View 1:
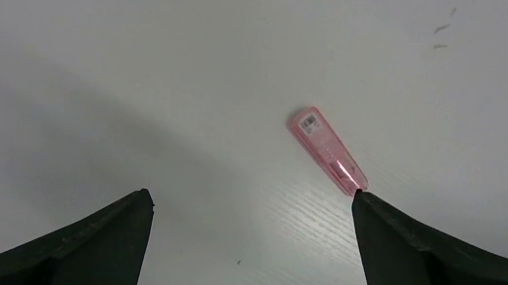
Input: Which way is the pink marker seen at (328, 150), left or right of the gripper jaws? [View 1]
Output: right
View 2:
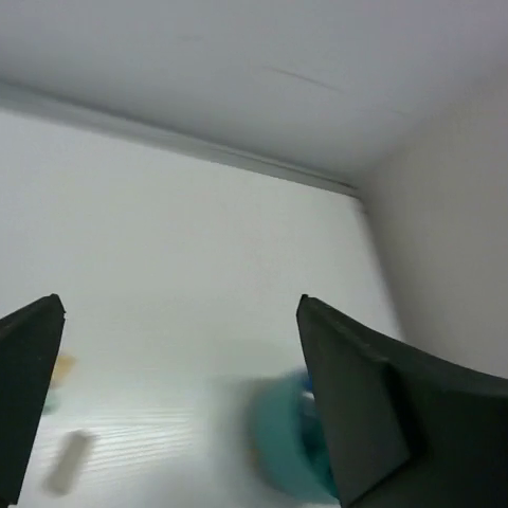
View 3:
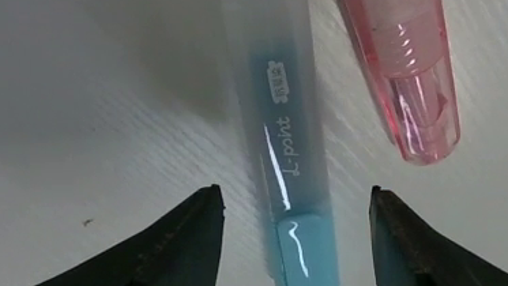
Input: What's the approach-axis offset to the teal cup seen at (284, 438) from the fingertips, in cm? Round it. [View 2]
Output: 5
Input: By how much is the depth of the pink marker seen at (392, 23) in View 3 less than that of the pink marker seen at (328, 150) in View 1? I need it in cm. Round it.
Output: 17
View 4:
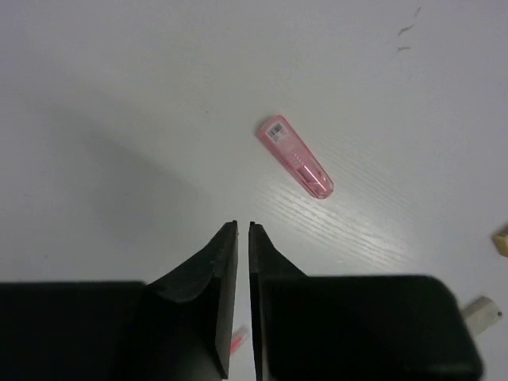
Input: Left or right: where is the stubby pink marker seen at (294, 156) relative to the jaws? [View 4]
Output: right
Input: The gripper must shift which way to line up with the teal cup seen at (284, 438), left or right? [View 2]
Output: right
